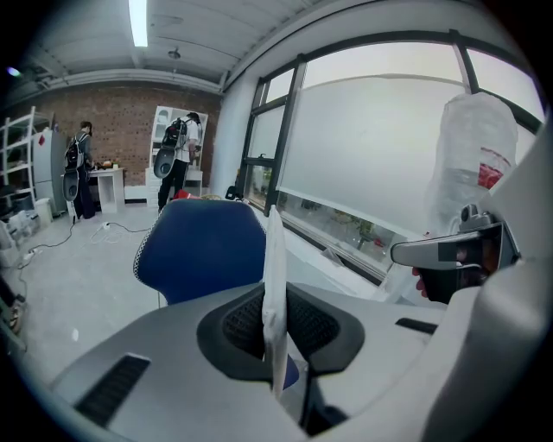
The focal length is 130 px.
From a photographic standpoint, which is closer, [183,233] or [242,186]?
[183,233]

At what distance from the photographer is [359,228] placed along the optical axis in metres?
1.053

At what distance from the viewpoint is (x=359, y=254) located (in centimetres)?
105.2

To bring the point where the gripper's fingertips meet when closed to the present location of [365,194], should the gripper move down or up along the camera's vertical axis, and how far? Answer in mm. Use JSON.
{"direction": "up", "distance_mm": 247}

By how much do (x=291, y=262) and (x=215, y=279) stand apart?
0.750 m

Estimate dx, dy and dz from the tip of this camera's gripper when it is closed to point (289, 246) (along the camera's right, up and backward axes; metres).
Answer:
(0.107, -0.201, -1.041)

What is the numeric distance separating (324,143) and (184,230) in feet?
4.512

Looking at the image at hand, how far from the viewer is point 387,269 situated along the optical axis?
86.1 centimetres

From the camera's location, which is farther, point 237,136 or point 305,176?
point 237,136

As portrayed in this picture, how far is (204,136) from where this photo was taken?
243.0cm

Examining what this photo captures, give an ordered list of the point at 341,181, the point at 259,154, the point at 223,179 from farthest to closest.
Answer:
the point at 223,179 > the point at 259,154 > the point at 341,181

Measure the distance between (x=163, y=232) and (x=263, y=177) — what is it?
74.19 inches

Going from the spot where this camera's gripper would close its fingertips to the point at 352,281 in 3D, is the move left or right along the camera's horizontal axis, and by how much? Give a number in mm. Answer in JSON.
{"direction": "right", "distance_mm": 545}

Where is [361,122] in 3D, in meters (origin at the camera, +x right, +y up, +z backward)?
(0.745, 0.840, -0.871)

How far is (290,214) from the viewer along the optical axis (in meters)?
1.669

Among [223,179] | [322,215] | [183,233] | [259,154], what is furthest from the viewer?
[223,179]

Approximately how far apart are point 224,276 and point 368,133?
4.576ft

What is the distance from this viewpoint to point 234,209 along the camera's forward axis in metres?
0.439

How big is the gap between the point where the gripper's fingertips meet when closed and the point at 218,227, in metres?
0.345

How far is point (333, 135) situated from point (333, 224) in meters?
0.890

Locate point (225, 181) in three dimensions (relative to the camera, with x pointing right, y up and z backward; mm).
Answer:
(-904, 658, -2236)

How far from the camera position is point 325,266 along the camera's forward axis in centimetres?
93.4

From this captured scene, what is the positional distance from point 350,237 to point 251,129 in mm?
2282

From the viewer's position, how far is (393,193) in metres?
0.786

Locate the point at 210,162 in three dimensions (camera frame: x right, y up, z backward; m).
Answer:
(-1.612, 1.364, -2.887)

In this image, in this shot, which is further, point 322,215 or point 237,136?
point 237,136

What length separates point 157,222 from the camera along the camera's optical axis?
303 millimetres
